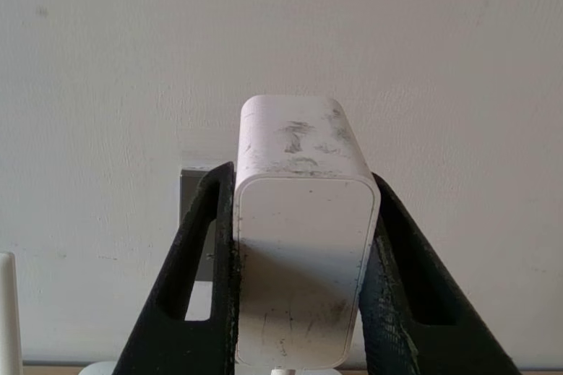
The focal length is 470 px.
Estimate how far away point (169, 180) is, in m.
0.299
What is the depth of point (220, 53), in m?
0.266
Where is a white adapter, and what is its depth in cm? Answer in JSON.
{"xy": [307, 194], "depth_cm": 9.2}
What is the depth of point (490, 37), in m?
0.279
